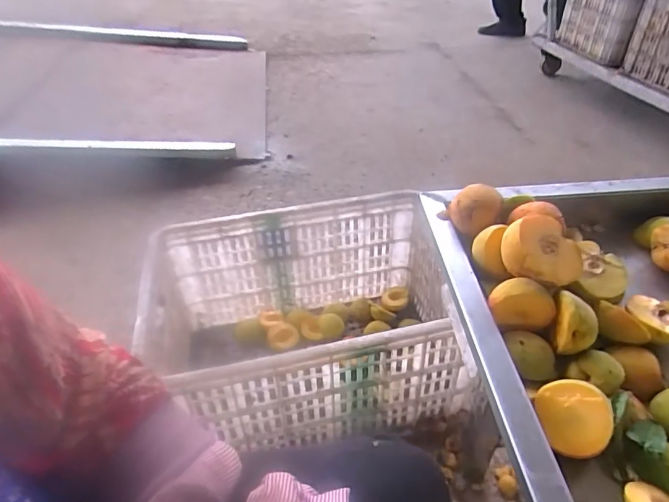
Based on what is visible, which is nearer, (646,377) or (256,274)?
(646,377)

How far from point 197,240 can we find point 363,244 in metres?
0.32

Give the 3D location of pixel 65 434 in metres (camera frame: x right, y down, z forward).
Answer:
(-0.141, 0.096, 0.245)

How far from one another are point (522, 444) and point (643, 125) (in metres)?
1.53

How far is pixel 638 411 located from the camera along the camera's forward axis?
1.274 feet

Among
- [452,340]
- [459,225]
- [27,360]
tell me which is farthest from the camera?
[452,340]

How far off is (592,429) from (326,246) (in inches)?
24.74

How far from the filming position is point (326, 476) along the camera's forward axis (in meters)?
0.33

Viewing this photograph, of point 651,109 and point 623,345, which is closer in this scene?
point 623,345

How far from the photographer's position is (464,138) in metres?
1.68

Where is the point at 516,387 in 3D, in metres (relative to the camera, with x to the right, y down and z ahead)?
(0.145, 0.109, 0.371)

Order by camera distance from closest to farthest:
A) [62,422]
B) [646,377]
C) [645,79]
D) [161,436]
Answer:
[62,422] < [161,436] < [646,377] < [645,79]

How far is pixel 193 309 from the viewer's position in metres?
0.96

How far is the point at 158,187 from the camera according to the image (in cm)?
154.5

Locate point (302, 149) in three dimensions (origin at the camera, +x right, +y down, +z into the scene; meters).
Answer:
(-0.115, -0.359, 1.664)

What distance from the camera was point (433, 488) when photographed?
1.113 ft

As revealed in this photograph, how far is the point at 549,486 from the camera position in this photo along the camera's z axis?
0.31m

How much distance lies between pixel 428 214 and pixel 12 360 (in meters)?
0.43

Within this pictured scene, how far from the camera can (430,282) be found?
0.87 metres

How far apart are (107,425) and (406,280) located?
2.673 feet

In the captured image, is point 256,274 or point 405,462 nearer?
point 405,462

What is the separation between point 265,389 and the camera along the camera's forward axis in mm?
650

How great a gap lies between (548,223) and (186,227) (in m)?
0.62
